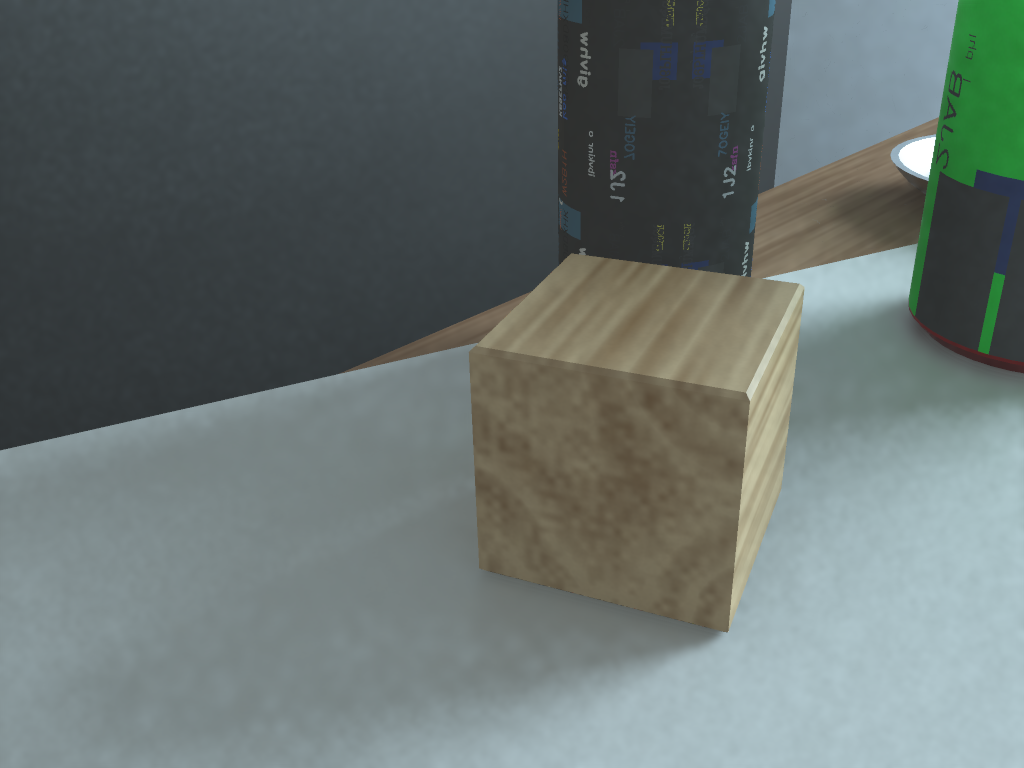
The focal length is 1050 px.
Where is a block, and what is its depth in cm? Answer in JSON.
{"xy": [635, 433], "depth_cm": 17.7}
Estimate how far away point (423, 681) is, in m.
0.18
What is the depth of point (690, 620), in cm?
19.0
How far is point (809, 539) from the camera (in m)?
0.21
